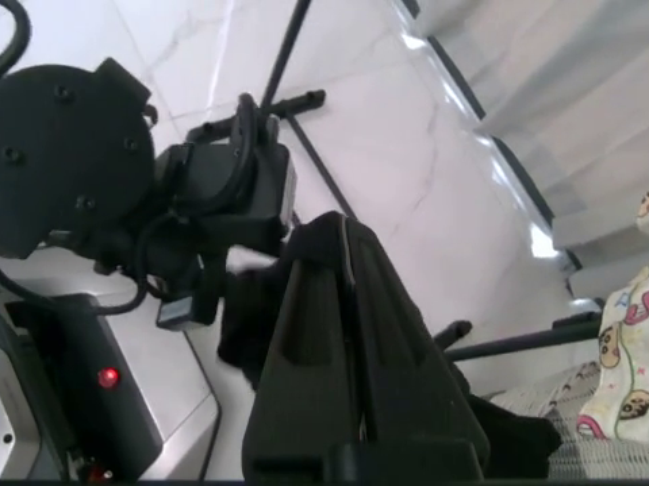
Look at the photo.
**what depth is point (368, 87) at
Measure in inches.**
Approximately 51.6 inches.

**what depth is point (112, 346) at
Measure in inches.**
Approximately 24.1 inches.

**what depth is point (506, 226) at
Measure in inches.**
Approximately 51.6 inches.

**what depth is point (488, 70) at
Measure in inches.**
Approximately 54.0 inches.

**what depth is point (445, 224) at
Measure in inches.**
Approximately 48.5 inches.

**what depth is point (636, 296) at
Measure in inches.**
Approximately 20.3 inches.

